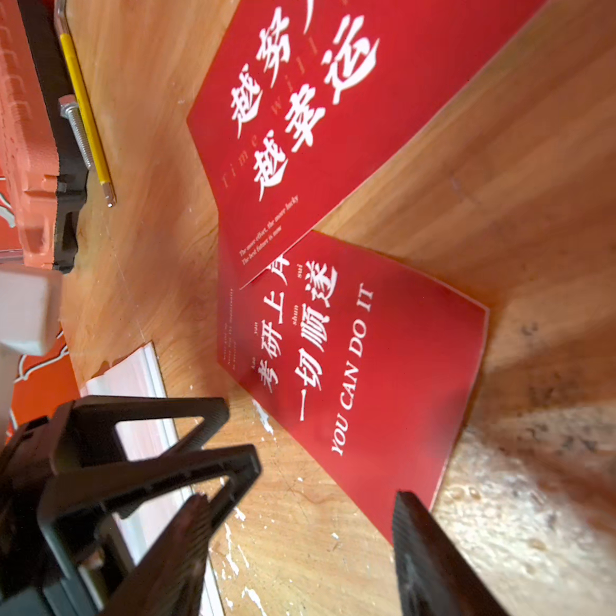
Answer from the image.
The red card @ (x=350, y=341) left of the gripper? (Y/N)
N
In this camera frame, is the red card @ (x=350, y=341) above or below where the gripper is pointing, i.e. should it move up or down?
up
How far must the end effector move forward until its tips are level with the red card @ (x=350, y=341) (m)?
0.049
